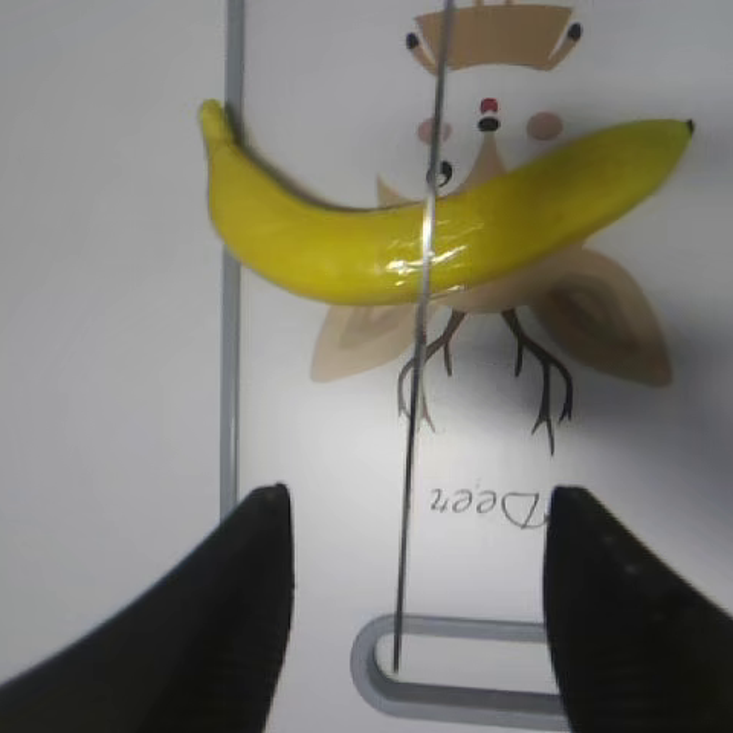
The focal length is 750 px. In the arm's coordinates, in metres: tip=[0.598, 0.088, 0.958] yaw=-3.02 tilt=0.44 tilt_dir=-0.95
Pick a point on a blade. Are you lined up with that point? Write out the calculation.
Blade: at (420, 336)
Spot straight below the gripper: (507, 437)
Offset right in the picture: about -0.033 m
Offset up in the picture: about 0.039 m
Picture right, in the arm's axes = (cos(yaw), sin(yaw)) = (cos(-3.02), sin(-3.02)) = (-0.993, -0.121)
Picture up, in the arm's axes = (-sin(yaw), cos(yaw)) = (0.121, -0.993)
Move = offset right * picture right + offset up * picture up = -0.033 * (-0.993, -0.121) + 0.039 * (0.121, -0.993) = (0.037, -0.035) m
New position = tip + move = (0.598, 0.088) + (0.037, -0.035) = (0.635, 0.053) m
Distance to move = sqrt(0.037^2 + (-0.035)^2) = 0.051 m
Lined up (within 0.02 m)? 0.051 >= 0.02, so no
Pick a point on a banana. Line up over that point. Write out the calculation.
Banana: at (322, 252)
Spot straight below the gripper: (507, 437)
Offset right in the picture: about -0.062 m
Offset up in the picture: about 0.068 m
Picture right, in the arm's axes = (cos(yaw), sin(yaw)) = (cos(-3.02), sin(-3.02)) = (-0.993, -0.121)
Picture up, in the arm's axes = (-sin(yaw), cos(yaw)) = (0.121, -0.993)
Move = offset right * picture right + offset up * picture up = -0.062 * (-0.993, -0.121) + 0.068 * (0.121, -0.993) = (0.070, -0.060) m
New position = tip + move = (0.598, 0.088) + (0.070, -0.060) = (0.668, 0.028) m
Distance to move = sqrt(0.070^2 + (-0.060)^2) = 0.092 m
Lined up already (within 0.02 m)? 0.092 >= 0.02, so no
